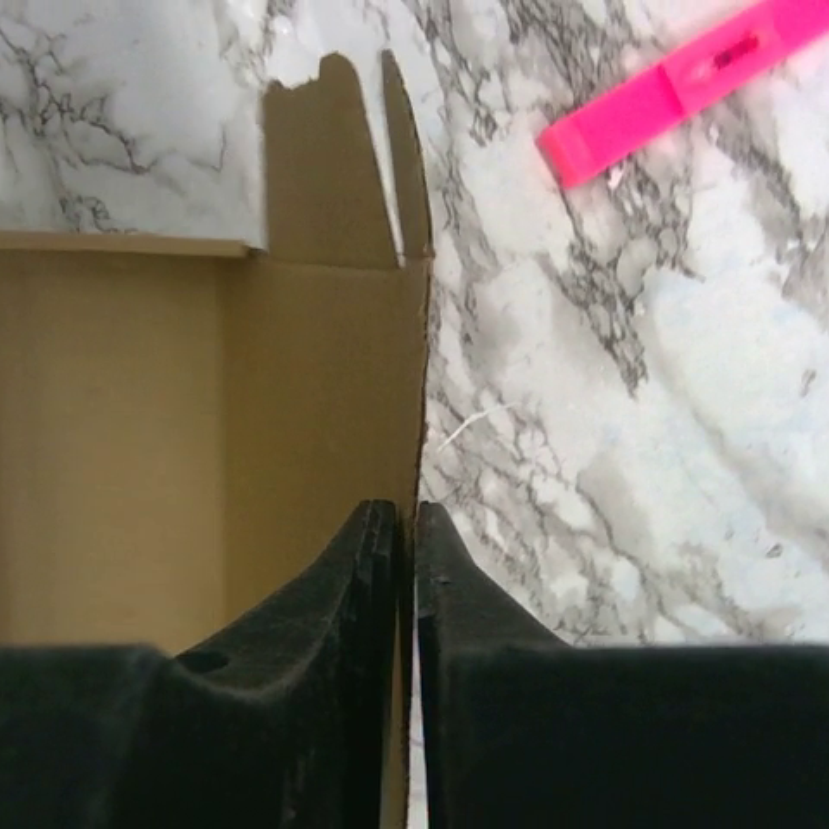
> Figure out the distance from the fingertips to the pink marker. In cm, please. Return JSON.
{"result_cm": 23.2}
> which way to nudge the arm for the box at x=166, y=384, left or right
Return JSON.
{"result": "left"}
